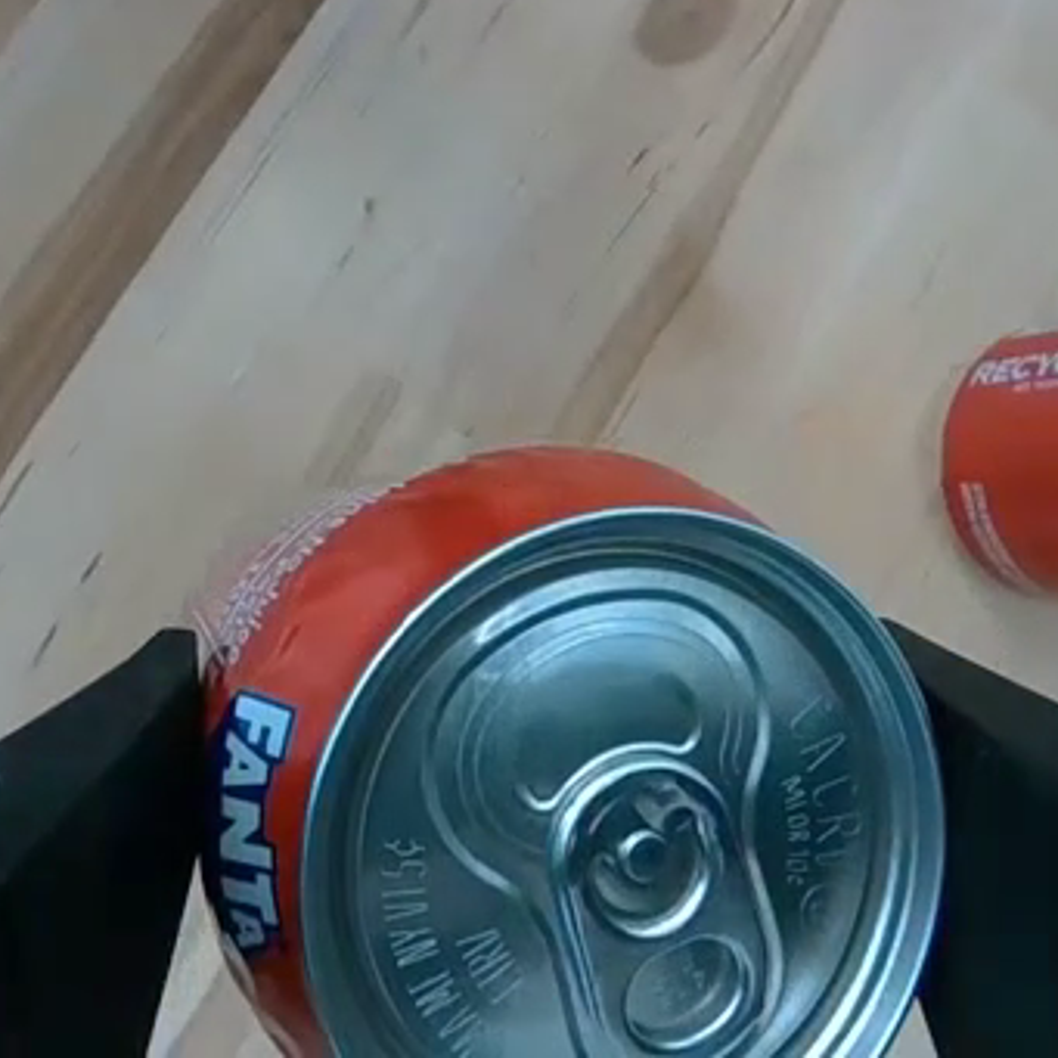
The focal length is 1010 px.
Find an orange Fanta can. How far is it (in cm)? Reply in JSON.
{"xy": [575, 764], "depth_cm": 8.1}
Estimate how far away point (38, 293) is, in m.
0.195
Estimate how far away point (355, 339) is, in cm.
20.7
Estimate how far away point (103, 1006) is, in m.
0.077
